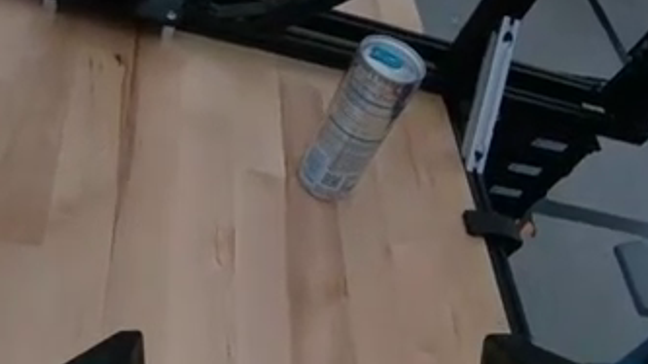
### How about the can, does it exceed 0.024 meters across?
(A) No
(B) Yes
B

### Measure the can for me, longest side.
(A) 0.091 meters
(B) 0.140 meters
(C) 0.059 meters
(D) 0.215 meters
B

